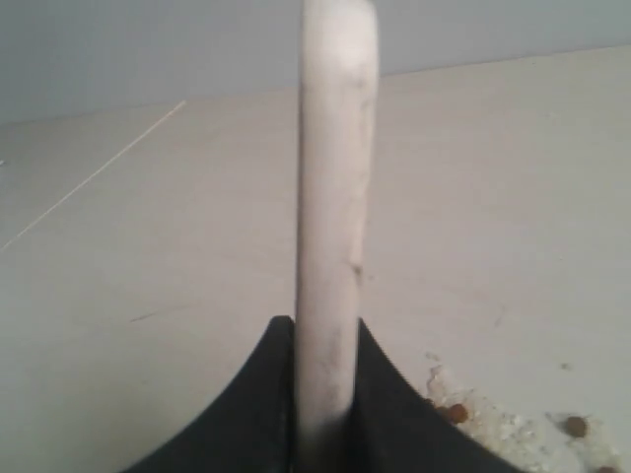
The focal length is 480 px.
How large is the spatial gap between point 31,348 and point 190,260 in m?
0.150

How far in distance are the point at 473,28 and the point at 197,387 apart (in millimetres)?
400

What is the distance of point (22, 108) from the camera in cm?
115.8

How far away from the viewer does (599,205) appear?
0.284 meters

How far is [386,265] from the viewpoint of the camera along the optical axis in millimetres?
315

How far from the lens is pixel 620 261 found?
0.250m

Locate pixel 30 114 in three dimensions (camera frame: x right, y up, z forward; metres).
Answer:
(-0.672, 0.245, 1.160)

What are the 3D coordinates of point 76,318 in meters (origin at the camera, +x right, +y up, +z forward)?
(-0.202, -0.085, 0.417)

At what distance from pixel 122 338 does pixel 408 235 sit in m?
0.227

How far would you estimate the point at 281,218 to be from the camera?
411 millimetres

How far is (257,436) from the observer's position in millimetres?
70

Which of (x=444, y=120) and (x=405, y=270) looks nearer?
(x=405, y=270)

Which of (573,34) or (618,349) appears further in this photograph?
(573,34)

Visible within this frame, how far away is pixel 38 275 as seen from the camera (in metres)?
0.513

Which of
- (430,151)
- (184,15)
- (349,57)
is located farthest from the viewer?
(184,15)

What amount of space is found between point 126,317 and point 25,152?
722 mm

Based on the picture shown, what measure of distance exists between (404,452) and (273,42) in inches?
23.97

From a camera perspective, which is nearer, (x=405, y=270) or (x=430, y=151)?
(x=405, y=270)

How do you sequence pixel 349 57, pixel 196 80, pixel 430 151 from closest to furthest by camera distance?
pixel 349 57 → pixel 430 151 → pixel 196 80

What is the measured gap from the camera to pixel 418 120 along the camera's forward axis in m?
0.444

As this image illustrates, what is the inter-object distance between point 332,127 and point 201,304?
0.315m

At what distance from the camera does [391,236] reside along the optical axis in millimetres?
336

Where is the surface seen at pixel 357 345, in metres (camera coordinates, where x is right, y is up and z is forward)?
(0.009, -0.026, 0.098)
